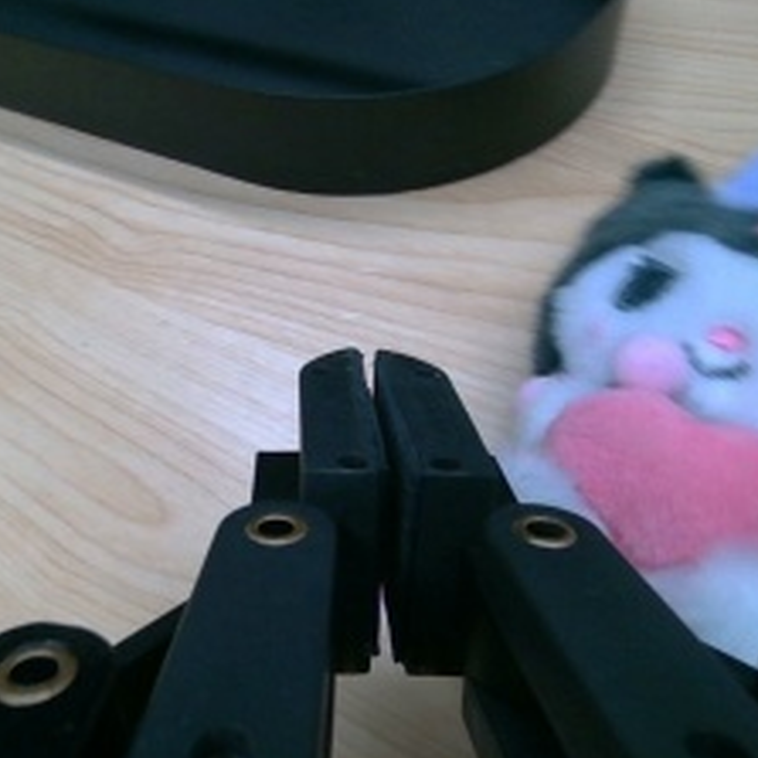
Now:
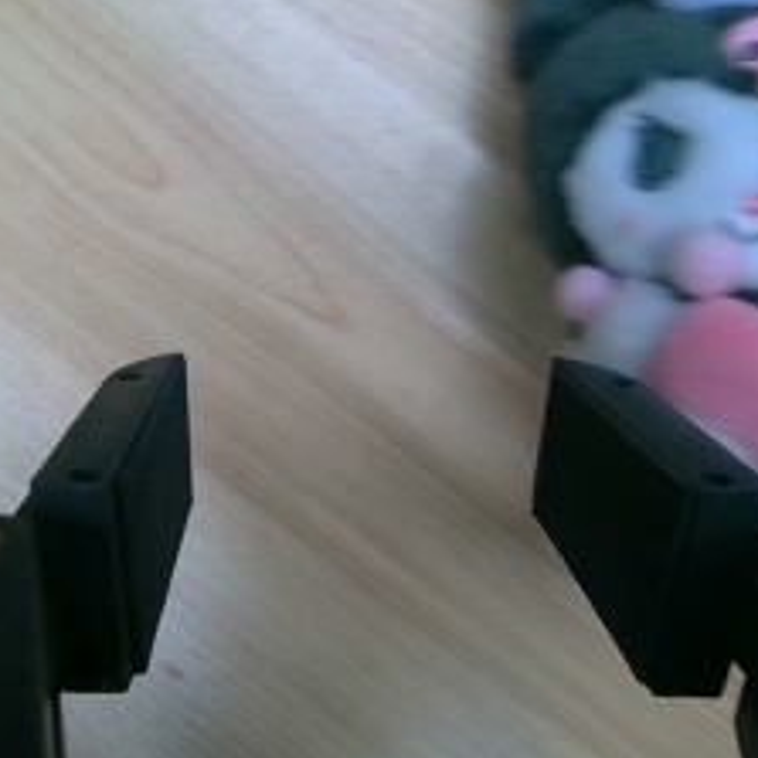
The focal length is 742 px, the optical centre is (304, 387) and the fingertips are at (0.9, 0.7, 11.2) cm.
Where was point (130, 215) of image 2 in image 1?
[131, 556]
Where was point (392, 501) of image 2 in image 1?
out of view
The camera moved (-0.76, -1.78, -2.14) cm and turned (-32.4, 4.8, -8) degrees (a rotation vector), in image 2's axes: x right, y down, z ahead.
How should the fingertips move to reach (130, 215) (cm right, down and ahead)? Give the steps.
Same point in image 1: (131, 556)
Lens distortion: small
With the camera's turn undone = (131, 556) rotated by (32.4, -4.8, 8) degrees = (61, 90)
Parallax in y = 90 - 215 = -125 px
Pixels from centre = 90 - 387 = -297 px
Depth = (focal length × move down - pixels from centre × move ahead) / parallax = (742 × (-1.78) - (-297) × (-2.14)) / (-125) = (-1320.76 - 635.58) / (-125) = -1956.34 / (-125) = 15.7 cm
Right of the camera = (x - centre x) × depth / focal length = (130 - 304) × 15.7 / 742 = -3.7 cm
Down from the camera = (y - centre y) × depth / focal length = (215 - 387) × 15.7 / 742 = -3.6 cm
From the fingertips = (right, down, depth) - fingertips = (-3.7, -3.6, 15.7) - (0.9, 0.7, 11.2) = (-4.6, -4.3, 4.5) cm
Between the fingers? no
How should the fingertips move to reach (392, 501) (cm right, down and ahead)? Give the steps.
Same point in image 1: out of view, so can't triangulate
Estimated depth ≈ 15.5 cm
Right of the camera = (x - centre x) × depth / focal length = (392 - 304) × 15.5 / 742 = 1.8 cm
Down from the camera = (y - centre y) × depth / focal length = (501 - 387) × 15.5 / 742 = 2.4 cm
From the fingertips = (right, down, depth) - fingertips = (1.8, 2.4, 15.5) - (0.9, 0.7, 11.2) = (0.9, 1.7, 4.3) cm
Between the fingers? no
